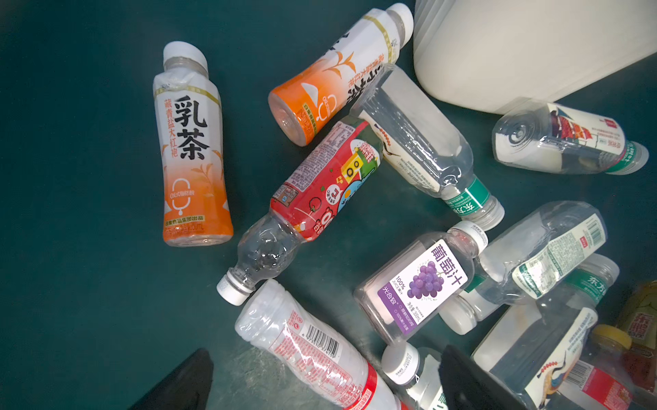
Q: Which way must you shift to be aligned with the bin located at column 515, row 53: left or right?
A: The answer is right.
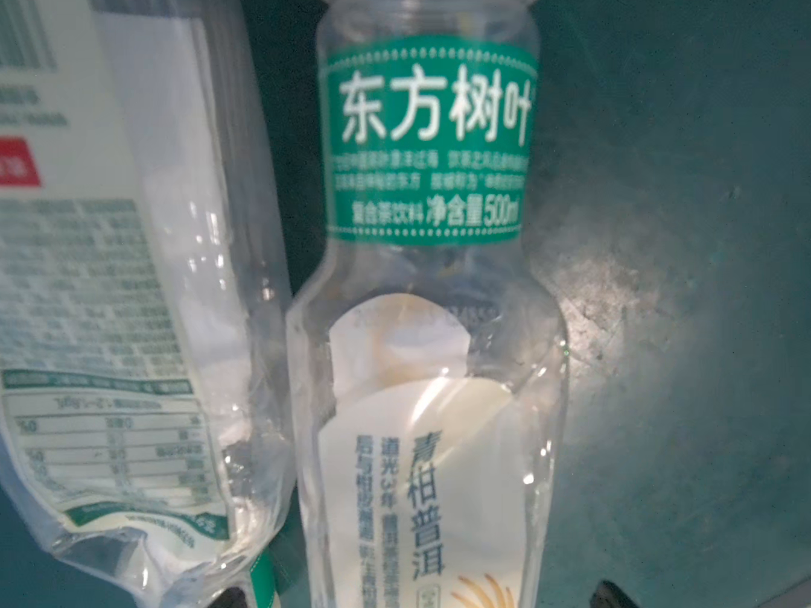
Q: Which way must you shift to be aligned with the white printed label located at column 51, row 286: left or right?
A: The answer is left.
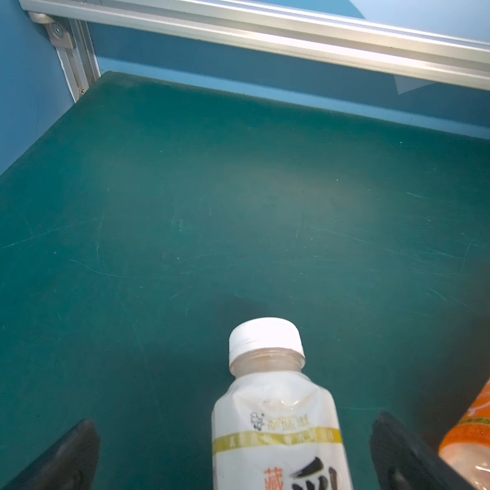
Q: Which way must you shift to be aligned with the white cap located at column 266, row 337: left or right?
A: The answer is right.
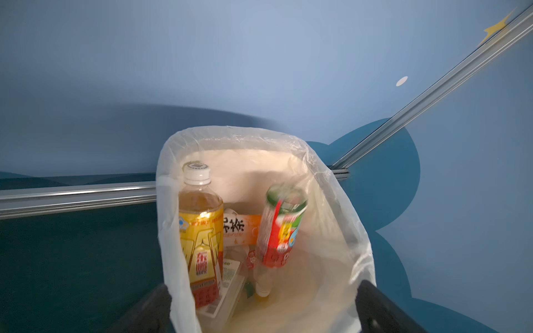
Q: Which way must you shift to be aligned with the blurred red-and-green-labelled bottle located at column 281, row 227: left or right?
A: The answer is right.
